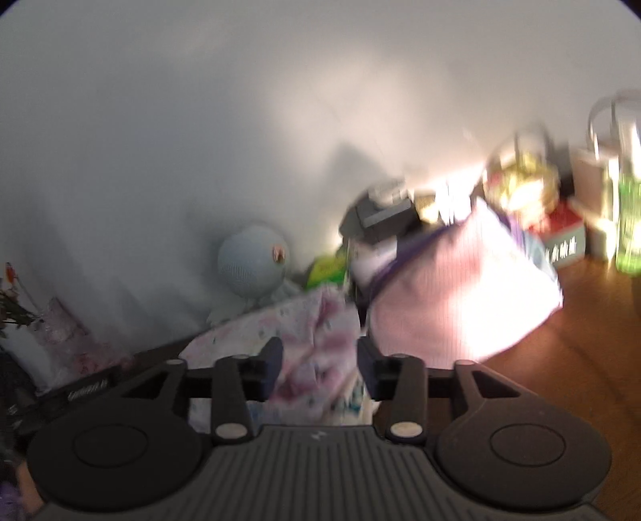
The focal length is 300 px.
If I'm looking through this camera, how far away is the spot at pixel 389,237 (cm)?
about 27.5 cm
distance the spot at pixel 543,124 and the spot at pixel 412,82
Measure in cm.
about 15.2 cm
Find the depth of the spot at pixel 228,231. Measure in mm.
about 365 mm
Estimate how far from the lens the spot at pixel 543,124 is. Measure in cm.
about 22.5 cm
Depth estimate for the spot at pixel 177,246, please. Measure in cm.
about 39.5 cm
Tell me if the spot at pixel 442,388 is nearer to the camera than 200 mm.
yes
